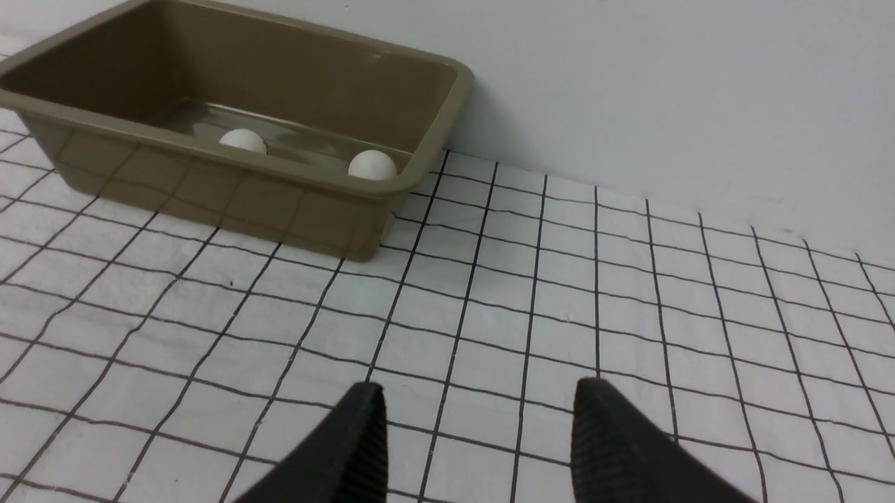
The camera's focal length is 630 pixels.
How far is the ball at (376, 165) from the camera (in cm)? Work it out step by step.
Actual span ≈ 3.7 cm
Endpoints: (349, 165), (395, 165)
Span in pixels = 395 - 349 = 46 px
Distance = focal length · actual span / span in pixels = 630 · 3.7 / 46 = 50.7 cm
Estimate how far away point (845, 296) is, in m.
0.521
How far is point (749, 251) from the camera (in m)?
0.553
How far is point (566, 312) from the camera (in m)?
0.458
